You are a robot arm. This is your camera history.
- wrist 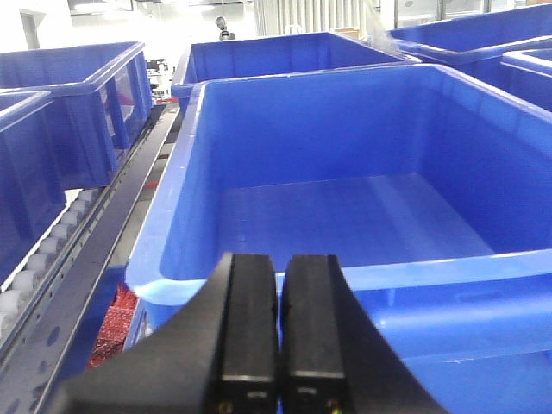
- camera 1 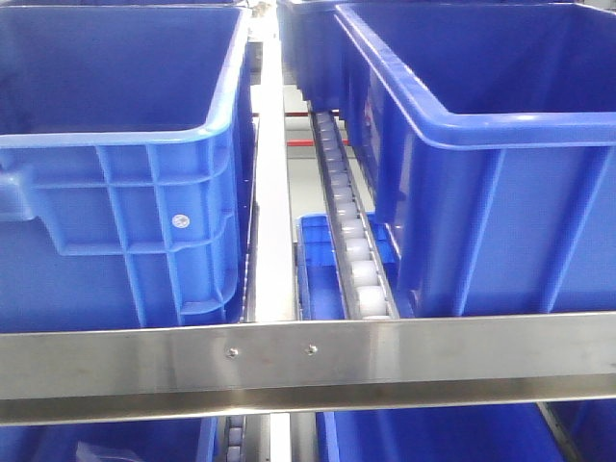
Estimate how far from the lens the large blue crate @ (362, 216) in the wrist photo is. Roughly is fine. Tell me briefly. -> Its depth is about 53cm.
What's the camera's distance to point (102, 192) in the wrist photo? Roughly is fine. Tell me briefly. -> Around 68cm.
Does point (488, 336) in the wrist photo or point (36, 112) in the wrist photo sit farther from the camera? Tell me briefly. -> Point (36, 112) in the wrist photo is deeper.
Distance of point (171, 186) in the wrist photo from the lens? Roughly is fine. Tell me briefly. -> 29cm or so.
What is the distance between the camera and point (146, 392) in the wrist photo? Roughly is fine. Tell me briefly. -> Roughly 6cm from the viewpoint.
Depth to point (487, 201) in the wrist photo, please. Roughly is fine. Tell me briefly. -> Somewhere near 45cm.
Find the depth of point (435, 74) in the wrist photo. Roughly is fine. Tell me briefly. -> Roughly 55cm from the viewpoint.
